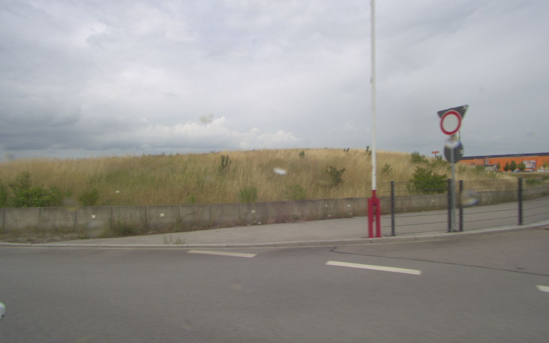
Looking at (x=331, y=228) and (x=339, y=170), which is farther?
(x=339, y=170)

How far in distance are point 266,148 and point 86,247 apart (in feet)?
66.5

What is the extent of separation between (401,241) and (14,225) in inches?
432

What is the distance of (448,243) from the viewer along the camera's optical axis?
6875 millimetres

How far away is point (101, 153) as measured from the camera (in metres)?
18.1

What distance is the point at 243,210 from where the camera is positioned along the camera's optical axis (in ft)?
36.1

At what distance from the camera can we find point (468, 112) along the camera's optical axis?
744cm

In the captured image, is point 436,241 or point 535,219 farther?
point 535,219

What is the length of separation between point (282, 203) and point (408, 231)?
15.1 feet

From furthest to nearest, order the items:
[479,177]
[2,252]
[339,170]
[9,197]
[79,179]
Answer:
[479,177], [339,170], [79,179], [9,197], [2,252]

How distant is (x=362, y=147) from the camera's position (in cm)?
4193

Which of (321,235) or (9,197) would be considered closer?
(321,235)

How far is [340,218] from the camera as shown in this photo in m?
11.7

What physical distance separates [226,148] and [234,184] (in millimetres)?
8666

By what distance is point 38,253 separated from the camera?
677cm

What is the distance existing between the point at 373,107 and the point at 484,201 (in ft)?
44.0

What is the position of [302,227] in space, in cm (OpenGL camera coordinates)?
(87, -165, -956)

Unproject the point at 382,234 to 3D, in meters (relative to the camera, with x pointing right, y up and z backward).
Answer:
(2.65, -1.49, -7.60)

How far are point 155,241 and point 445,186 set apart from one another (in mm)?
15555

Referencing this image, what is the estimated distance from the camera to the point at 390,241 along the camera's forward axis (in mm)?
7043

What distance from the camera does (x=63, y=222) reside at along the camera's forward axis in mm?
9774

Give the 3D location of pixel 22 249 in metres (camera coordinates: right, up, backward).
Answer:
(-5.87, -1.74, -7.40)

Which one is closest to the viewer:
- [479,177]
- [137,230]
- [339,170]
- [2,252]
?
[2,252]
